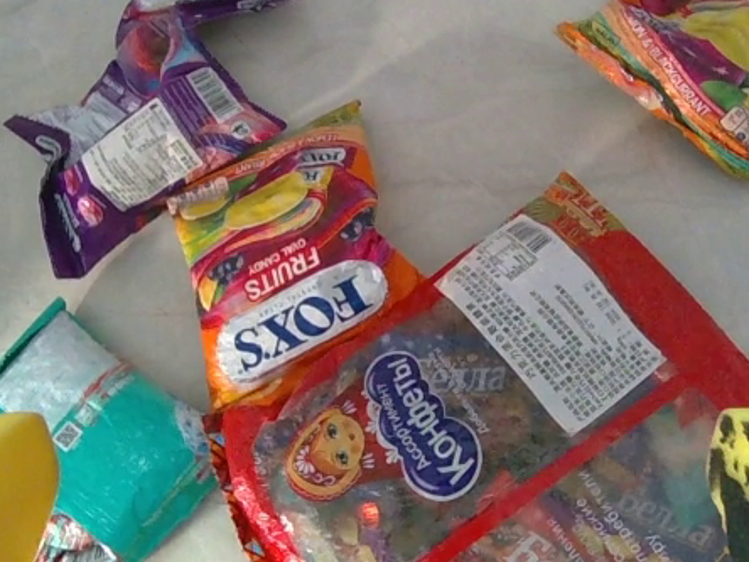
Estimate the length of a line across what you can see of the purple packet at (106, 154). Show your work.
Real span: about 13.7 cm
Opposite edges: (41, 202), (224, 69)
Span in the image = sqrt((224 - 41)^2 + (202 - 69)^2) = 226 px
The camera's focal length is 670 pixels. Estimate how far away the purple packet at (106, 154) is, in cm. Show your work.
Depth = focal length * real span / span in the image = 670 * 13.7 / 226 = 40.6 cm
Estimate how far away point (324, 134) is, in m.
0.384
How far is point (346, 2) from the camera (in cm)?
45.2
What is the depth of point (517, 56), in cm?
40.7
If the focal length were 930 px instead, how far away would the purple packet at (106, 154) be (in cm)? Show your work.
Depth = focal length * real span / span in the image = 930 * 13.7 / 226 = 56.4 cm
